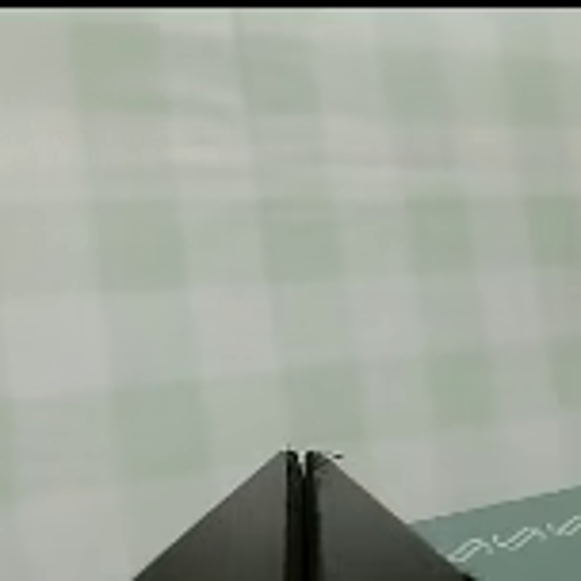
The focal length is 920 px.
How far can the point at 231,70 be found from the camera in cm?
42.2

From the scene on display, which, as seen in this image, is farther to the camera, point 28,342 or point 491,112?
point 491,112

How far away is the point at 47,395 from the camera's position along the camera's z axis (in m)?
0.36

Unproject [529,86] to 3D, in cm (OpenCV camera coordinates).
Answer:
(13.0, -11.1, 50.2)

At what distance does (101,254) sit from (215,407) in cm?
7.9

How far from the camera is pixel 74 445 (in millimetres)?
356

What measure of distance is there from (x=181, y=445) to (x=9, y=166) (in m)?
0.13

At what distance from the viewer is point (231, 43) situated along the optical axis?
16.71 inches

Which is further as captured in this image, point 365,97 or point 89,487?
point 365,97

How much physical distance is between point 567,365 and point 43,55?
294 millimetres

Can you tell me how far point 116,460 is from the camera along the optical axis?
0.36 m

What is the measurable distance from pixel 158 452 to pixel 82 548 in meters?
0.05

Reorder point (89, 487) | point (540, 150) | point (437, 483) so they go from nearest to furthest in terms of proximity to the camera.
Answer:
point (89, 487), point (437, 483), point (540, 150)

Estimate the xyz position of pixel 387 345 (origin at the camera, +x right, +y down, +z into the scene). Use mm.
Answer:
(46, 26, 428)

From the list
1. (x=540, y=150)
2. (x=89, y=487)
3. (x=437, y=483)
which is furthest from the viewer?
(x=540, y=150)

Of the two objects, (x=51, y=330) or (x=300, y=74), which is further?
(x=300, y=74)

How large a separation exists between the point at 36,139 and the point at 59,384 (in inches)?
3.91

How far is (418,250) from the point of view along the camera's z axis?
44.7 centimetres

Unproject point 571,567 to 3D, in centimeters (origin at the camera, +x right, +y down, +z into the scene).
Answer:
(14.0, 13.8, 44.8)

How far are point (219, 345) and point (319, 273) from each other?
61 mm

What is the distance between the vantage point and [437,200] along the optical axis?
458mm

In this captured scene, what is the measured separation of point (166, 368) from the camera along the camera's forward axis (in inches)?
14.90

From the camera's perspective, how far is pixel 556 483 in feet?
1.49
